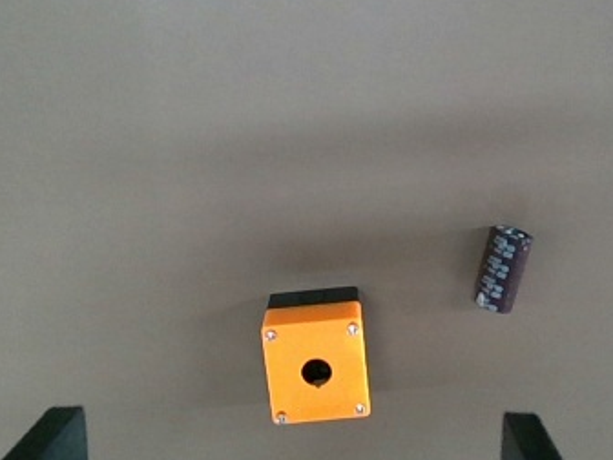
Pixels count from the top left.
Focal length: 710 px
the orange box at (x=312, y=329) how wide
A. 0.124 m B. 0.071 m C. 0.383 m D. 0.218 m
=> B
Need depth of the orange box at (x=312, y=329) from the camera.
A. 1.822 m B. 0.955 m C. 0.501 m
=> C
